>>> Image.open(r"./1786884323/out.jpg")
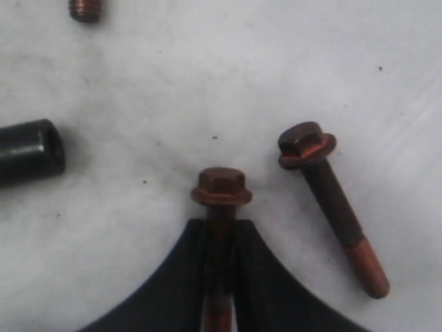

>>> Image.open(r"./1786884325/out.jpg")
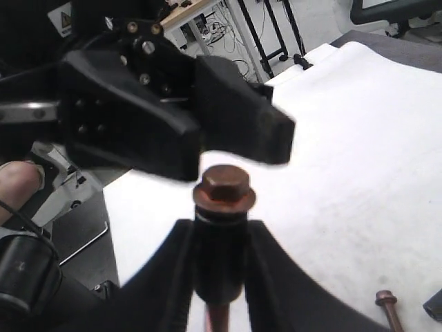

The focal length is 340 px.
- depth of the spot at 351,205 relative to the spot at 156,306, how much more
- 370 mm.
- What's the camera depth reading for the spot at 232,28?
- 3269 mm.
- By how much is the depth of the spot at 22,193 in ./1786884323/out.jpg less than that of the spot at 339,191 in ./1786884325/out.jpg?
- 353 mm.
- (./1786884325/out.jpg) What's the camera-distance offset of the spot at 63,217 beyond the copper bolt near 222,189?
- 638 mm.
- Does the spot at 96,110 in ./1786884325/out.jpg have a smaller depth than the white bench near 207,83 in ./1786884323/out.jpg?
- No.
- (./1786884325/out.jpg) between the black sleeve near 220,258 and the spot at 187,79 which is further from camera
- The spot at 187,79.
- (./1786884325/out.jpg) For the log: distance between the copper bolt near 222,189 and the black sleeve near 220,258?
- 22 mm.
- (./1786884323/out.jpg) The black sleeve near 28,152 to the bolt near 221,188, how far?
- 56 mm.
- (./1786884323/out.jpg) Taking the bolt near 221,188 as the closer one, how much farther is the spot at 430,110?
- 26 mm.
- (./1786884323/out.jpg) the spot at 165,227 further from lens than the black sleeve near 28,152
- Yes.
